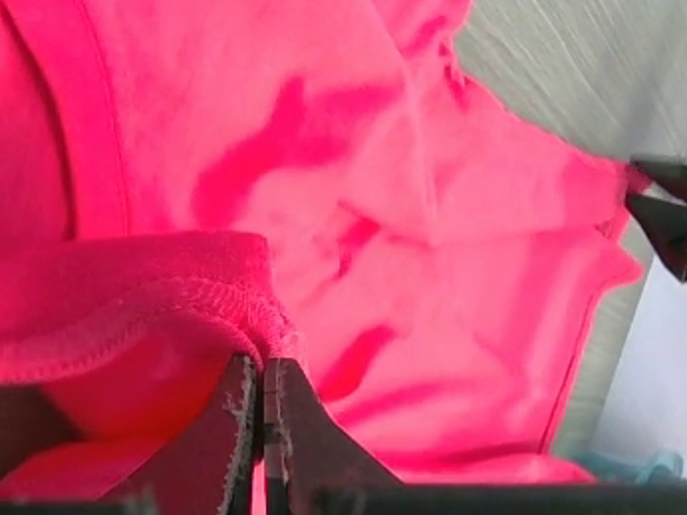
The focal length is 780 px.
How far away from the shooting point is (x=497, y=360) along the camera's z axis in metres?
0.496

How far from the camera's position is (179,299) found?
0.149m

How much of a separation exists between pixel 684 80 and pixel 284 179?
22.83 inches

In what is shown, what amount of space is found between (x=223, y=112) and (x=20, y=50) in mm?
72

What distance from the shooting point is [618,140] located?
2.039ft

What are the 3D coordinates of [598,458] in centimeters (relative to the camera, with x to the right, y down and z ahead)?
(23.9, 18.9, 74.7)

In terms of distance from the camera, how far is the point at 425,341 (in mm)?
415

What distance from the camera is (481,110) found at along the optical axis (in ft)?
1.278

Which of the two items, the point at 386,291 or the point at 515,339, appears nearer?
the point at 386,291

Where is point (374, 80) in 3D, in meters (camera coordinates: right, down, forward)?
(0.011, -0.064, 0.288)

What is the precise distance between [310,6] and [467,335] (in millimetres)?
250

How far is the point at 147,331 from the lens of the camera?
0.508 feet

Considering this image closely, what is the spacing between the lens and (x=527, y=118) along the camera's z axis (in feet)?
1.532

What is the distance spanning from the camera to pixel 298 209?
28.7 cm

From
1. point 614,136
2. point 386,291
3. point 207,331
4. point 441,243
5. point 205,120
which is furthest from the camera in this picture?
point 614,136

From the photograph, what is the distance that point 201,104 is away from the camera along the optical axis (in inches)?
9.63

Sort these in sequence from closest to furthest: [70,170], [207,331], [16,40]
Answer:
[207,331], [16,40], [70,170]

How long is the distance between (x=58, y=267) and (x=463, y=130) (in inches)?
10.35

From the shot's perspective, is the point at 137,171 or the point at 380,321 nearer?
the point at 137,171

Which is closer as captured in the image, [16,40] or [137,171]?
[16,40]

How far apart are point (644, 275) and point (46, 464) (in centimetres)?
71.8

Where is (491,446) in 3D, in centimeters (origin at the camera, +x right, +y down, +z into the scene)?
(9.6, 12.3, 51.6)

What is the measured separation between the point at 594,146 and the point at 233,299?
481 mm
